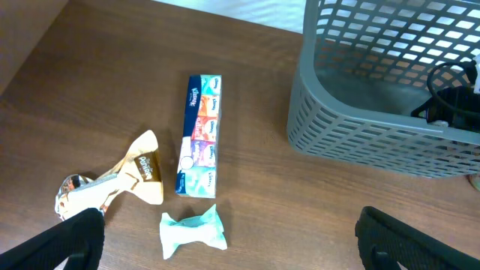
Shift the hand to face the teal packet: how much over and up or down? 0.083 metres left and 0.269 metres down
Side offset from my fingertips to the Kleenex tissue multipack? 0.083 metres left
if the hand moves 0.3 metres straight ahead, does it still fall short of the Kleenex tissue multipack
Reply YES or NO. YES
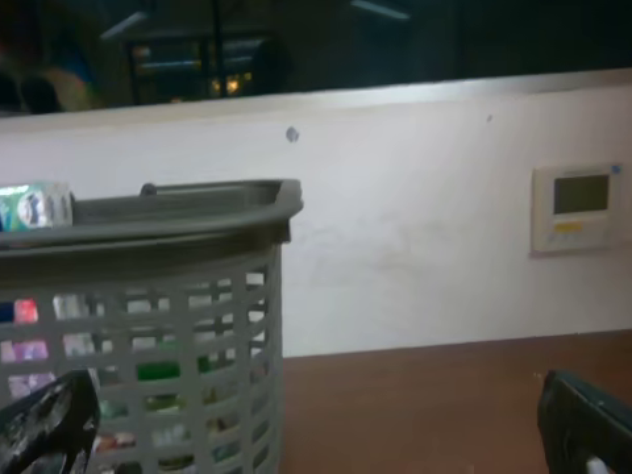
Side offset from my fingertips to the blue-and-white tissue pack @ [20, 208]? 0.301 metres left
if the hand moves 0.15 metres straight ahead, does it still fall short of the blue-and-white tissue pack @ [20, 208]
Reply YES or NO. YES
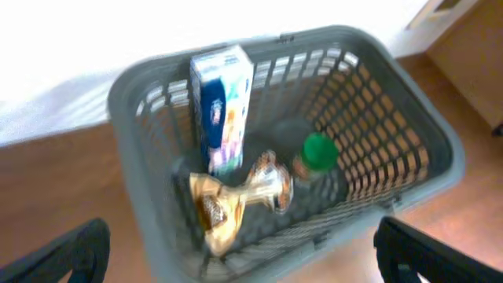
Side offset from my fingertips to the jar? 0.121 metres right
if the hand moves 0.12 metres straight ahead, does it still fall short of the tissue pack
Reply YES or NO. YES
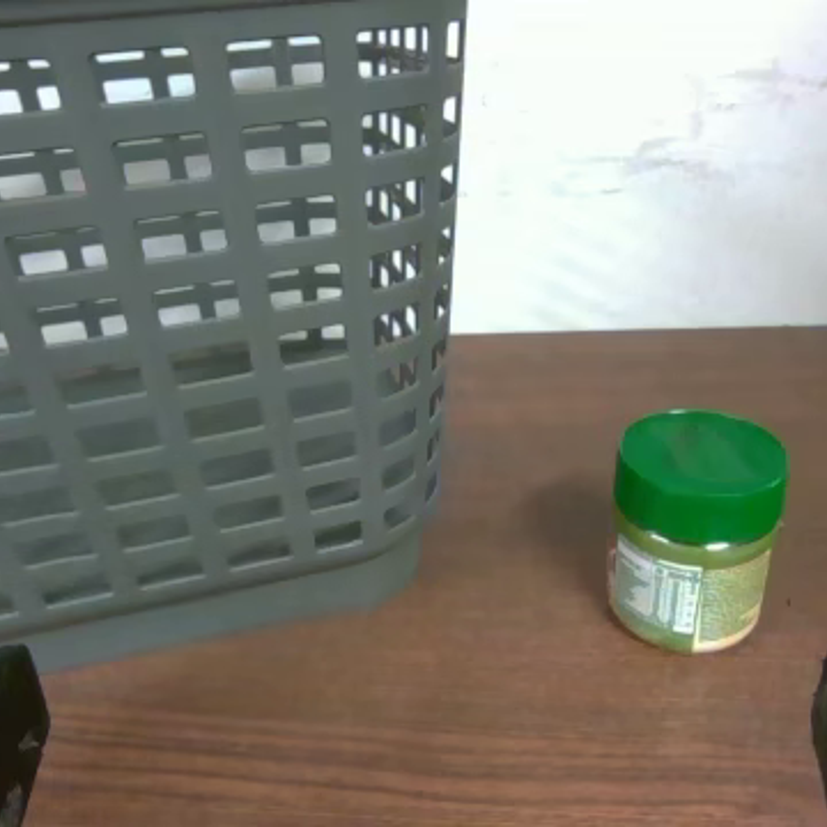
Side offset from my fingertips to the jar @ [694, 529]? 0.098 metres right
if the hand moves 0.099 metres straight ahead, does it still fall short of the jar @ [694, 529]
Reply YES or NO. YES
